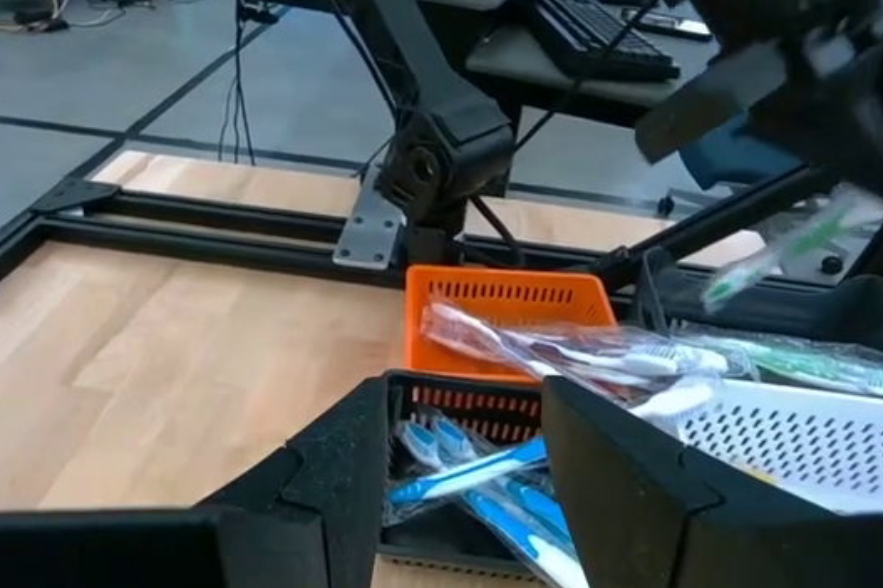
- axial distance tip to the black basket at (x=443, y=540): 150 millimeters
- the orange basket at (x=513, y=297) lateral displacement from the fingertips: 70 millimeters to the right
- forward distance from the jaw tips along the tool axis to the orange basket at (x=513, y=297): 310 millimeters
- the black basket at (x=443, y=540) up/down from approach axis (gripper frame): 182 millimeters down
